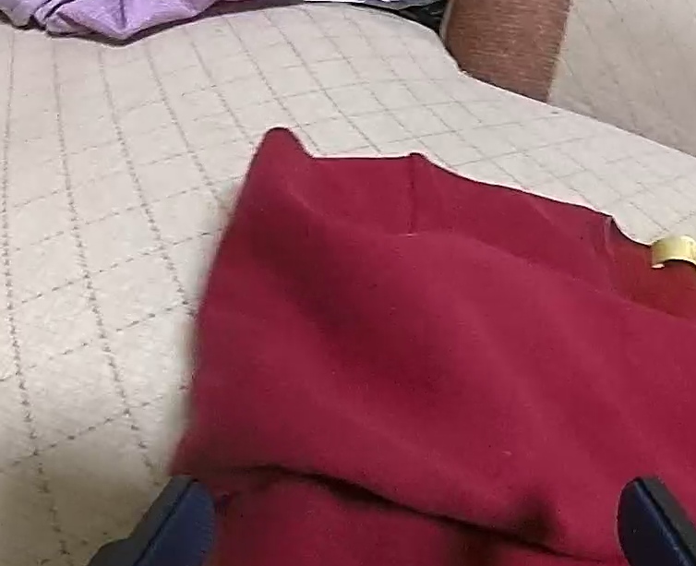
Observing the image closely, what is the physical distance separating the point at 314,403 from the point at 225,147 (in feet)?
0.64

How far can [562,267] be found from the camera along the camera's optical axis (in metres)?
0.24

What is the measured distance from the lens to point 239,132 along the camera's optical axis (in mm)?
309

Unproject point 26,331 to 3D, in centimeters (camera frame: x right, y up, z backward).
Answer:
(-11.9, -1.5, -18.5)

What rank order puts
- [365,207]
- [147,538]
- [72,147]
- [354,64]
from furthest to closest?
[354,64] → [72,147] → [365,207] → [147,538]

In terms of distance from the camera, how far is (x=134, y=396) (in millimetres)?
173

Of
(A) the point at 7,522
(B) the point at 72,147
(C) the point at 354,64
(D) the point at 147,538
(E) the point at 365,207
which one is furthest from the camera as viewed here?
(C) the point at 354,64

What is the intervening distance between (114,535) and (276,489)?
0.05 metres

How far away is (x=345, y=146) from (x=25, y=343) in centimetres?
20.1

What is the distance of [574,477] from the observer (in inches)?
5.47

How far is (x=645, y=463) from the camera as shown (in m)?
0.15

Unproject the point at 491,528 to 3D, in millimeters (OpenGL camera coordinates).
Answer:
(35, -61, -130)

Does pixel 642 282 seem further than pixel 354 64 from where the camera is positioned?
No

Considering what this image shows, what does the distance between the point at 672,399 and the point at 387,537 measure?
0.13 meters

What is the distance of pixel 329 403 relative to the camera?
0.14m

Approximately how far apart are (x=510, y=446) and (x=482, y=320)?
0.04 m

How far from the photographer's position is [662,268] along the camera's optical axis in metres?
0.26

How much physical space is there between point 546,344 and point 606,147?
28.2 cm

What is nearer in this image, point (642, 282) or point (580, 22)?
point (642, 282)

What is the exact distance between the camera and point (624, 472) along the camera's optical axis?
0.15 m

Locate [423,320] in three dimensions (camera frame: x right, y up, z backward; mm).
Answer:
(21, -10, -155)

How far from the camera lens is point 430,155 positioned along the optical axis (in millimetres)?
323

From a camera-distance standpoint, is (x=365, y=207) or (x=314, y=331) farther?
(x=365, y=207)
